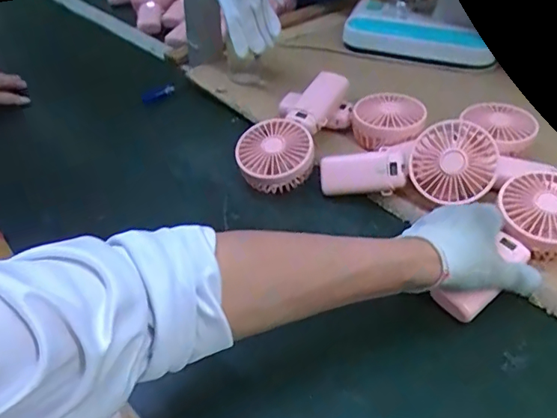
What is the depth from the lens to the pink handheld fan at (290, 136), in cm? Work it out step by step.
Edges: (240, 170), (349, 85)
Actual span parallel to the image plane ≈ 16.0 cm
Span in the image = √((349 − 240)² + (170 − 85)²) = 138 px
Focal length ≈ 500 px
Distance from the camera = focal length × actual span ÷ span in the image = 500 × 16.0 ÷ 138 = 58.0 cm
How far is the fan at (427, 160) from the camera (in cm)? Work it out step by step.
Edges: (320, 161), (498, 161)
Actual span parallel to the image plane ≈ 18.5 cm
Span in the image = 498 − 320 = 178 px
Distance from the camera = focal length × actual span ÷ span in the image = 500 × 18.5 ÷ 178 = 52.0 cm
